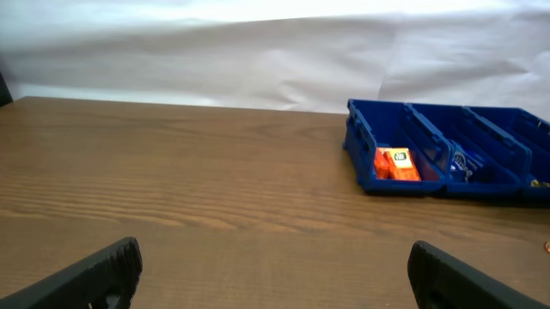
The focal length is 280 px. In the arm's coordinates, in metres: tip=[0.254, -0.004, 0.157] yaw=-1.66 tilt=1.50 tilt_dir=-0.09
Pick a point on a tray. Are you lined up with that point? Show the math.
Tray: at (438, 185)
Where the gripper would land, going straight down: below the image
Offset right in the image: about 0.213 m
Offset up in the image: about 0.236 m
Image right, in the arm's axes = (cos(yaw), sin(yaw)) = (cos(-1.66), sin(-1.66)) = (-0.089, -0.996)
Image up, in the arm's axes = (-sin(yaw), cos(yaw)) = (0.996, -0.089)
Move = offset right * image right + offset up * image up = 0.213 * (-0.089, -0.996) + 0.236 * (0.996, -0.089) = (0.216, -0.233) m
New position = tip + move = (0.254, -0.004) + (0.216, -0.233) = (0.470, -0.237) m
Distance to move = sqrt(0.216^2 + (-0.233)^2) = 0.318 m
Lined up (within 0.02 m)? 0.318 >= 0.02, so no
